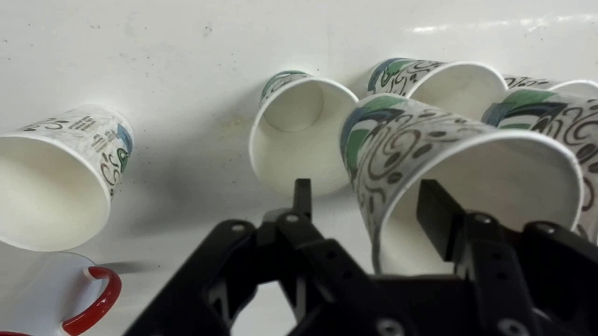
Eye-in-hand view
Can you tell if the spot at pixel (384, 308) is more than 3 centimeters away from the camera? yes
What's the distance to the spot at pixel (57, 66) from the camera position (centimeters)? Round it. 29 centimeters
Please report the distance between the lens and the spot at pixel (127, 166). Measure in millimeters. 332 millimeters
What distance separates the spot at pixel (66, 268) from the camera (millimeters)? 343 millimeters
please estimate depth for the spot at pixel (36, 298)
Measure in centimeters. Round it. 30 centimeters
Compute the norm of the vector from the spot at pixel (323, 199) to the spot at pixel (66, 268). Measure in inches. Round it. 11 inches
